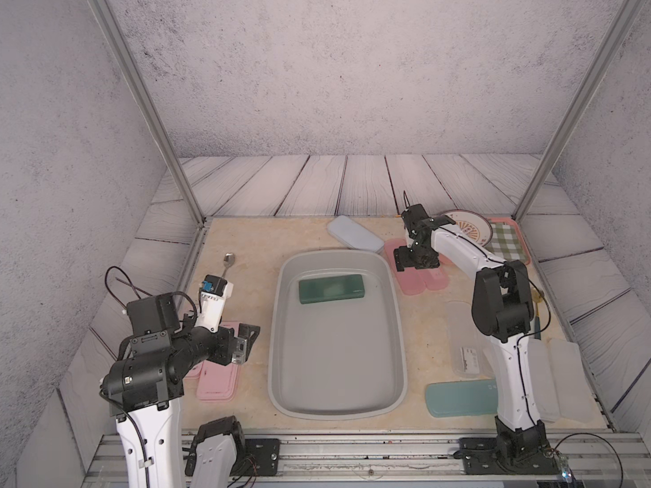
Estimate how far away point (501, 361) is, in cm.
63.0
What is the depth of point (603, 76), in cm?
86.2
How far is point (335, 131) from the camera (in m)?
1.022
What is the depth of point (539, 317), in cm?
96.3
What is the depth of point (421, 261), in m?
0.912
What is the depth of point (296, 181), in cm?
115.2
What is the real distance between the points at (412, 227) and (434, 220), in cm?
9.1
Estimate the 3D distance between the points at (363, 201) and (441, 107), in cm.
40.5
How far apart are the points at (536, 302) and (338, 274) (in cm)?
59.0
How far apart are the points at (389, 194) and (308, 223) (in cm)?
31.2
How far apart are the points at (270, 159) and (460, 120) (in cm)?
59.7
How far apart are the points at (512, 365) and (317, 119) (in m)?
0.793
